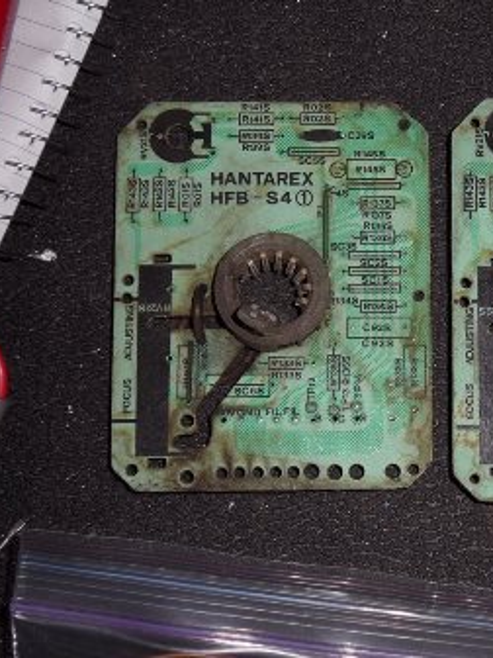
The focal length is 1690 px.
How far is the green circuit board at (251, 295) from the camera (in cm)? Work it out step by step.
Opposite edges: (270, 102), (270, 491)
Actual size: about 11.1 cm
Size in the image = 491 - 102 = 389 px
Distance = focal length * actual size / size in the image = 1690 * 11.1 / 389 = 48.2 cm
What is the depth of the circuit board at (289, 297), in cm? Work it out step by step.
Opposite edges: (270, 101), (270, 491)
Actual size: about 11.1 cm
Size in the image = 491 - 101 = 390 px
Distance = focal length * actual size / size in the image = 1690 * 11.1 / 390 = 48.1 cm
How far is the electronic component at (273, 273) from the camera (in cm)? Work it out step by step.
Opposite edges: (271, 103), (271, 491)
Actual size: about 11.1 cm
Size in the image = 491 - 103 = 388 px
Distance = focal length * actual size / size in the image = 1690 * 11.1 / 388 = 48.3 cm
